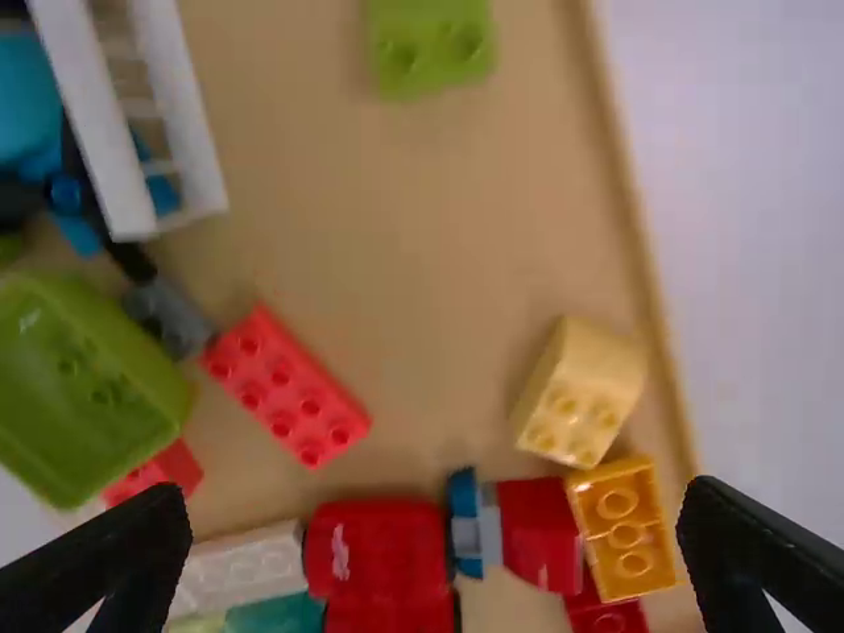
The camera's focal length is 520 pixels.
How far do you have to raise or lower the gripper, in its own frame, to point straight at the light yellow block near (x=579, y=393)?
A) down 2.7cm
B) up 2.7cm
A)

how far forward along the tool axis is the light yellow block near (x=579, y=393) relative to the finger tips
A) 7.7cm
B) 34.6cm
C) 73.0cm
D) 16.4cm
A)

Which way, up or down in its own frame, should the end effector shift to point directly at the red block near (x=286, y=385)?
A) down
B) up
A)

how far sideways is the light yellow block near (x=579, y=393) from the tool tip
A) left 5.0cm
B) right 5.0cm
B)

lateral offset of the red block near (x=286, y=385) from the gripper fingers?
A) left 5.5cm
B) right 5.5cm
A)

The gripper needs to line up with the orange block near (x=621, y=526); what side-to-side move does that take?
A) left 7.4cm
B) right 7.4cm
B)

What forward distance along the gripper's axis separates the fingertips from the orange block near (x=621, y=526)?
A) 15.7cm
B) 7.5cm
B)

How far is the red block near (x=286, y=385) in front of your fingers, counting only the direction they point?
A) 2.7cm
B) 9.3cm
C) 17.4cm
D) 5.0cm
B)

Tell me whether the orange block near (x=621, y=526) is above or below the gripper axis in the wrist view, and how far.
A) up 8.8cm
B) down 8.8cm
B)

